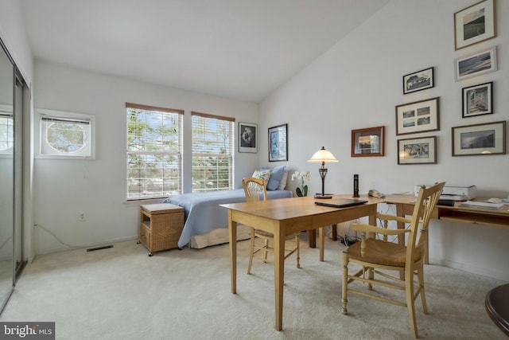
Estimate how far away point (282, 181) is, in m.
4.363
